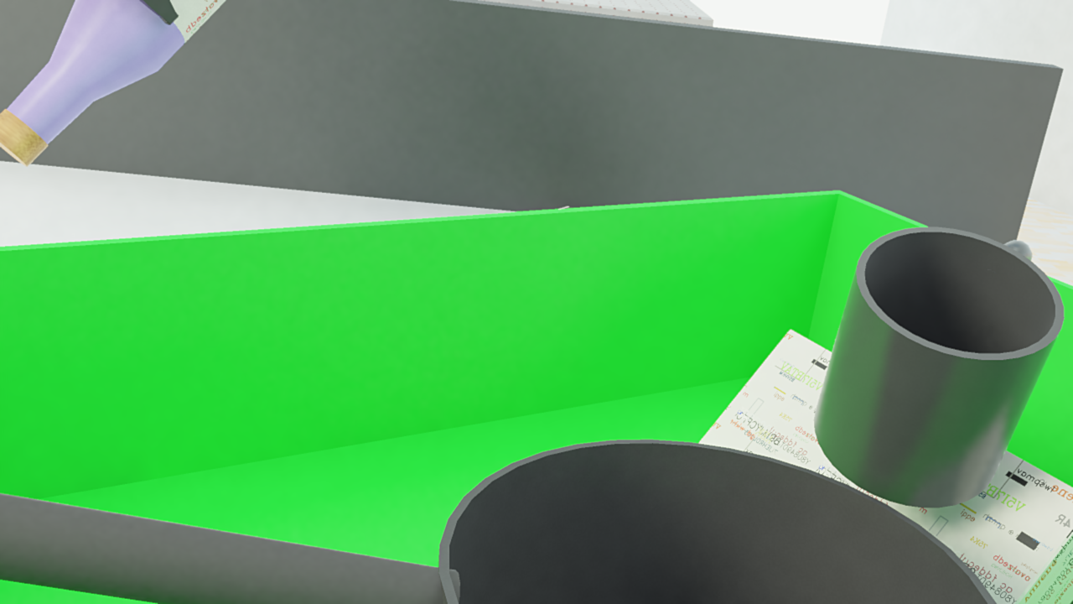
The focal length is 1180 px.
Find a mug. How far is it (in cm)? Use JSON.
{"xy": [920, 390], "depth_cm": 41.2}
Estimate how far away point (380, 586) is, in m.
0.330
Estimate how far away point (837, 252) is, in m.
0.722
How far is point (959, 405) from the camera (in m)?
0.412
